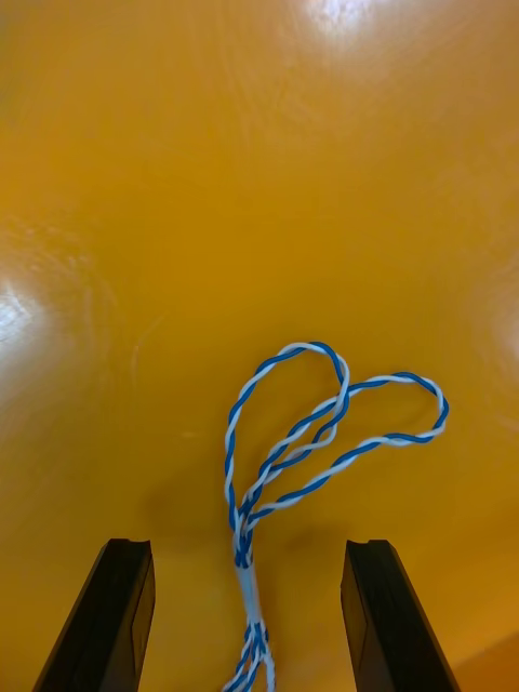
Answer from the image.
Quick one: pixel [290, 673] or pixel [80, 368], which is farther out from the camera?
pixel [290, 673]
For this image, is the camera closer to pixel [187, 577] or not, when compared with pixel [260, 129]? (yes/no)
no
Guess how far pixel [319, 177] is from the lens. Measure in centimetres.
8.5 cm
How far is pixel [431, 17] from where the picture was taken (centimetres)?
7.7 cm
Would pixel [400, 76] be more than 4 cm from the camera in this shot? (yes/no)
yes
